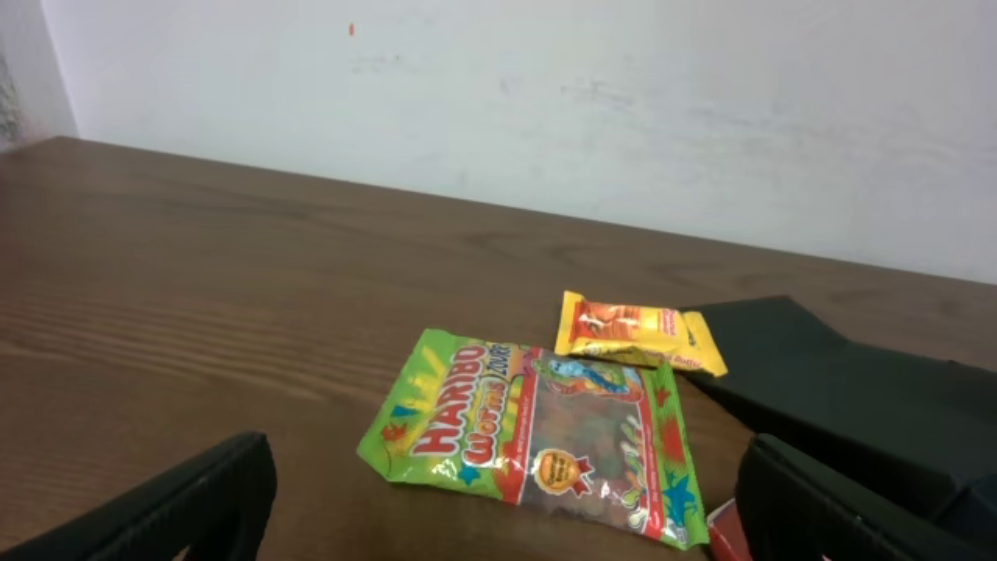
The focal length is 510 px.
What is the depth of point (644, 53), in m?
0.519
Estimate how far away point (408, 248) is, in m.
0.497
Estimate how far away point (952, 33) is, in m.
0.489
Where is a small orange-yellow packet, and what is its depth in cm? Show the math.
Position in the image: (639, 335)
Endpoints: (559, 322), (716, 347)
Size in pixels = √((716 − 559)² + (347 − 322)²) = 159 px
Actual size ≈ 12.3 cm
Distance = focal length × actual size / size in pixels = 510 × 12.3 / 159 = 39.5 cm
